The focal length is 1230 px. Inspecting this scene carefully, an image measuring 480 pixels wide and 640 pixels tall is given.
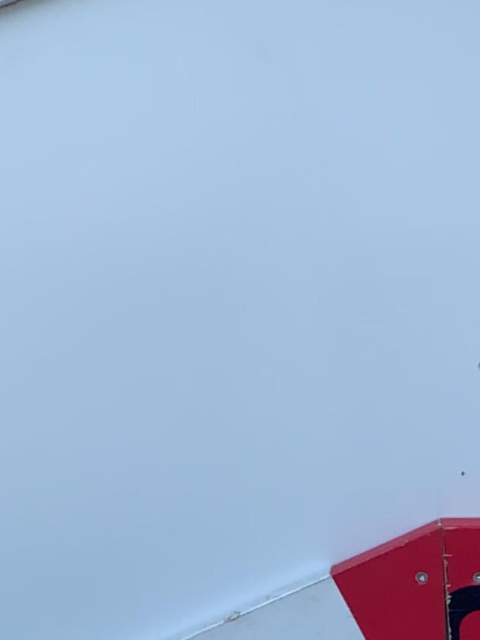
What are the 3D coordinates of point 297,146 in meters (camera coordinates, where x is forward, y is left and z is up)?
(1.00, -0.05, 0.14)

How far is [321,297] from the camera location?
102 centimetres

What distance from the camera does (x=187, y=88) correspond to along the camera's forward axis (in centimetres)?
101

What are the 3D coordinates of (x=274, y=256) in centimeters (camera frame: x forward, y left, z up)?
(102, -3, 5)

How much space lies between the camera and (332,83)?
0.99m

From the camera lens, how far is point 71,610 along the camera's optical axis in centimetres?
109

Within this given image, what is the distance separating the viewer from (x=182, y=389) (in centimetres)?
105

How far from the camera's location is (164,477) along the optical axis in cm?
106

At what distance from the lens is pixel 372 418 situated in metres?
1.03

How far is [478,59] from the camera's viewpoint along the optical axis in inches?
38.5

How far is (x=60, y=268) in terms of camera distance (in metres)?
1.04
